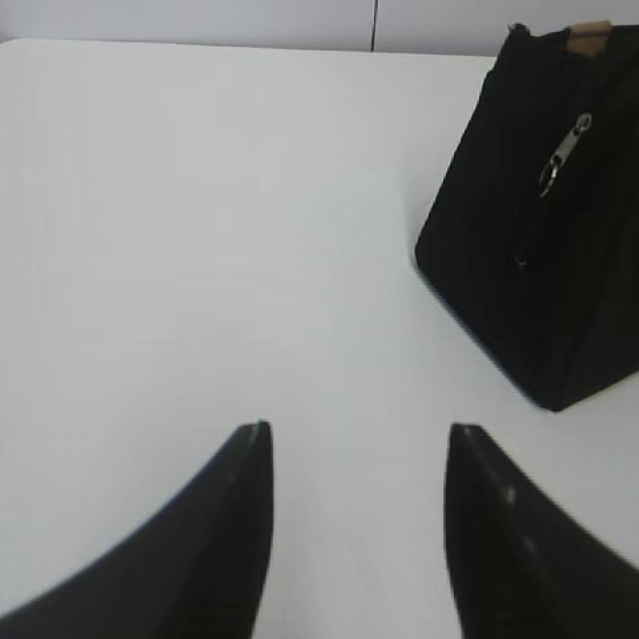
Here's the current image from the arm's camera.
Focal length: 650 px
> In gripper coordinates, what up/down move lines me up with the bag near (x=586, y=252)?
The TCP, moving up or down in the gripper's own frame to center on the bag near (x=586, y=252), needs to go 30 millimetres down.
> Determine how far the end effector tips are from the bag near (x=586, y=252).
Distance is 266 millimetres.
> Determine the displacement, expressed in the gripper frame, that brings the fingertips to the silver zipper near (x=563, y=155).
110 millimetres to the right, 19 millimetres up and 249 millimetres forward to get there.
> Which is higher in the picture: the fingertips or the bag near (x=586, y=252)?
In the picture, the bag near (x=586, y=252) appears higher than the fingertips.
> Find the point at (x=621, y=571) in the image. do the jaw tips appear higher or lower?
The jaw tips are higher in the image.
